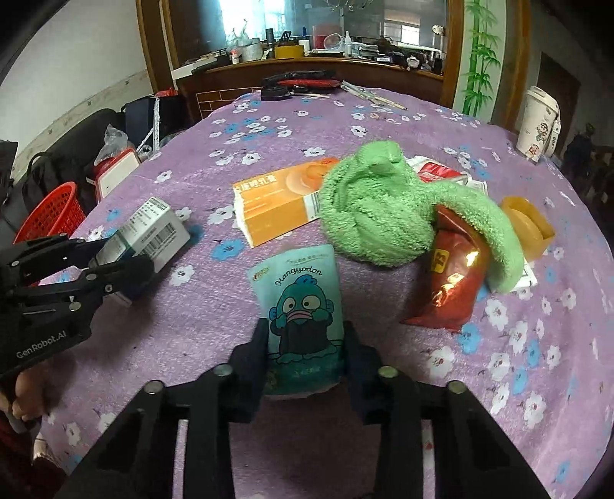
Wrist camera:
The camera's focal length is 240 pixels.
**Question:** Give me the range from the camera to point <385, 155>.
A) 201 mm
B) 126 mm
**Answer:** B) 126 mm

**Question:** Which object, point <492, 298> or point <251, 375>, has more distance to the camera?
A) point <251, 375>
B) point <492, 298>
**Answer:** B) point <492, 298>

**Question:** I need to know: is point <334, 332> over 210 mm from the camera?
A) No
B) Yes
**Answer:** A) No

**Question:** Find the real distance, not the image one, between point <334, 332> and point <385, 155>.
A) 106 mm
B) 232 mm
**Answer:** A) 106 mm

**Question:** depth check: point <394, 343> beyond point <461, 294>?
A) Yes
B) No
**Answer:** A) Yes

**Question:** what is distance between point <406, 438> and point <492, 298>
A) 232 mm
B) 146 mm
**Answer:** B) 146 mm

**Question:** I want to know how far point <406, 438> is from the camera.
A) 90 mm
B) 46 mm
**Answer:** B) 46 mm

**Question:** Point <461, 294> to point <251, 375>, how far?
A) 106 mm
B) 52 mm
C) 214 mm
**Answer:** A) 106 mm

